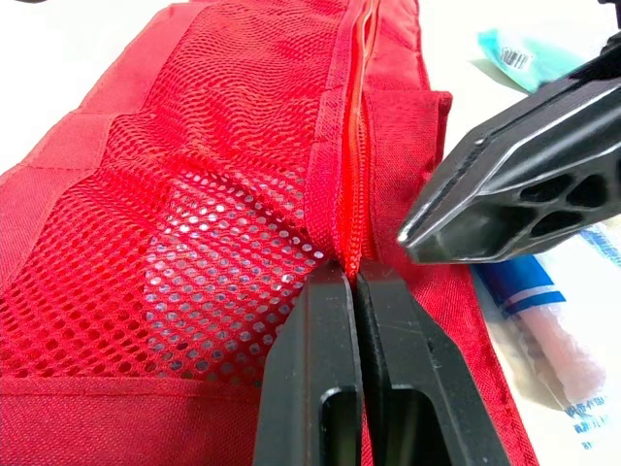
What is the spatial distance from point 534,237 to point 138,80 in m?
0.177

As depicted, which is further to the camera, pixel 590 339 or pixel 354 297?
pixel 590 339

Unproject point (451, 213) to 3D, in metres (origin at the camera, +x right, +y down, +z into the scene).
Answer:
(0.032, -0.005, 0.087)

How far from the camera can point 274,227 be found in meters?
0.110

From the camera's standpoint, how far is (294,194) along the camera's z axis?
0.362 feet

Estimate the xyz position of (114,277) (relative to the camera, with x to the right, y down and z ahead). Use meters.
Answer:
(-0.057, 0.013, 0.109)

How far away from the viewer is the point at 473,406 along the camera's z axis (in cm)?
5.6

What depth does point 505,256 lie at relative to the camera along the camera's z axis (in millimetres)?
102

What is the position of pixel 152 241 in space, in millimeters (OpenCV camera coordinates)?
(-48, 2, 114)

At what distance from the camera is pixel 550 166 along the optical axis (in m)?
0.080

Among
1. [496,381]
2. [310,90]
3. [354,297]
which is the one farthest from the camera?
[310,90]

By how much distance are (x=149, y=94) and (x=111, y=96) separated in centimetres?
2.4

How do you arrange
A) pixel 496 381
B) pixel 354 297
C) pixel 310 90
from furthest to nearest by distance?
pixel 310 90 > pixel 496 381 > pixel 354 297

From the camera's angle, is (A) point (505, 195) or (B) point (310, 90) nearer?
(A) point (505, 195)

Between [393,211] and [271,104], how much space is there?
0.062 meters

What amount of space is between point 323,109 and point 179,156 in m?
0.052

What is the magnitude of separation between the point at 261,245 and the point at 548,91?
0.083m

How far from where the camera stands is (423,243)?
91 millimetres

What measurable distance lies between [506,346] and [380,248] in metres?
0.051

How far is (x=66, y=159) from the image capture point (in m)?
0.147

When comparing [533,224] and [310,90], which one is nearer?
[533,224]

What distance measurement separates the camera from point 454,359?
0.062m

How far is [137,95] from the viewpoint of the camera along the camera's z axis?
0.172 m
